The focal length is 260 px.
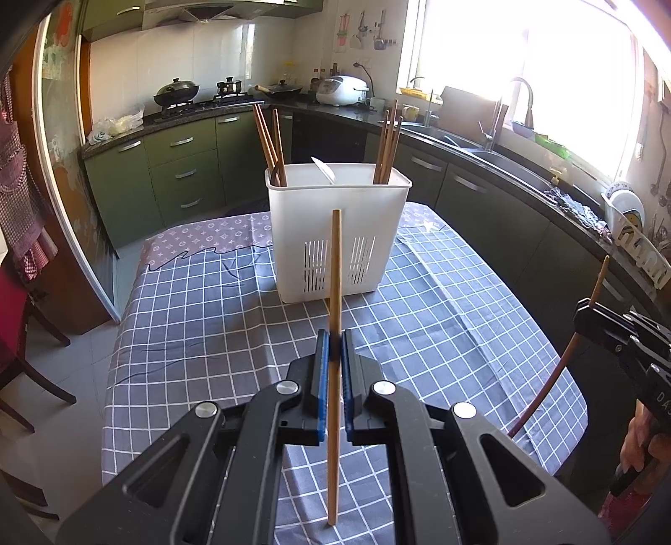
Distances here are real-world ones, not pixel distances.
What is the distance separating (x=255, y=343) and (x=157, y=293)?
0.180 metres

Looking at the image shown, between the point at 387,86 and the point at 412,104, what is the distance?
0.243 m

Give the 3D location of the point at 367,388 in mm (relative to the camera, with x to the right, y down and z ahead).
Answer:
(12, 39, 83)

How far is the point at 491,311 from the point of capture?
0.344 metres

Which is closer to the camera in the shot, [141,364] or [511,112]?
[141,364]

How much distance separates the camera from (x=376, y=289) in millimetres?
351

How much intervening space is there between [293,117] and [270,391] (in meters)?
1.604

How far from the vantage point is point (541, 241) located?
24.31 inches

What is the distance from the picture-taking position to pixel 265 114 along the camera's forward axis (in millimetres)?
1465

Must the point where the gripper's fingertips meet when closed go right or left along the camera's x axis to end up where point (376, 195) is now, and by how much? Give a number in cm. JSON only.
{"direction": "right", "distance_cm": 4.2}

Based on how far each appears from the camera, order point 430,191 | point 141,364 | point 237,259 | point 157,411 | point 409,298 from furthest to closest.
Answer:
point 430,191 > point 237,259 > point 409,298 > point 141,364 > point 157,411

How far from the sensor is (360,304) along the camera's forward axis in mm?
336

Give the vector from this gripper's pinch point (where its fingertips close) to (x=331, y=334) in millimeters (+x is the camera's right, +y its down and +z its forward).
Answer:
(0, -6, -6)

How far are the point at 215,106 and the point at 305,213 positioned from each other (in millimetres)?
1667

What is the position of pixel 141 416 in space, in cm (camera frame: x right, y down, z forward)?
(-20.4, 15.1, 18.7)

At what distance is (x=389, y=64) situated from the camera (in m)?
1.237

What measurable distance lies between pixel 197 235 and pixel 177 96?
1.483 m

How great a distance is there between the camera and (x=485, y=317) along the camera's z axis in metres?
0.334

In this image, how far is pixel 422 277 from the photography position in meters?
0.383

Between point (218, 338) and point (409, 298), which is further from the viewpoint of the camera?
point (409, 298)

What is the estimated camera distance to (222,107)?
1.263 metres

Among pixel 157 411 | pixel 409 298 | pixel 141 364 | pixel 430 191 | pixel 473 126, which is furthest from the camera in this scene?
pixel 473 126

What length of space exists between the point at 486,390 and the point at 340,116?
48.26 inches

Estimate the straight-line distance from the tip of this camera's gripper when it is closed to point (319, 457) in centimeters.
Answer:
14.7

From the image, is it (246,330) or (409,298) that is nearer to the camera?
(246,330)

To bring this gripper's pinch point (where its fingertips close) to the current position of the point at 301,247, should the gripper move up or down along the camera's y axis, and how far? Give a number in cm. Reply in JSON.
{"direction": "up", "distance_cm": 6.4}

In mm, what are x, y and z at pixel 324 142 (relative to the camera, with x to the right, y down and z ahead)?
(-44, -699, 1241)
